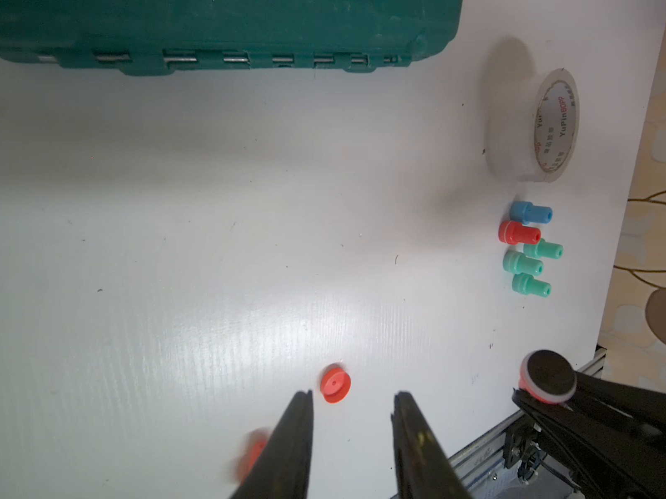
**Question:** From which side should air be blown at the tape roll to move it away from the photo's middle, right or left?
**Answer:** left

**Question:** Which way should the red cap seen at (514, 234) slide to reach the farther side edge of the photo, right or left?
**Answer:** left

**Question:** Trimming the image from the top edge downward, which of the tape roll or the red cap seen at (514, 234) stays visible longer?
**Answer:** the red cap

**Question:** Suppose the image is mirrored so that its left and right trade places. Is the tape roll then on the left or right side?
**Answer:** left

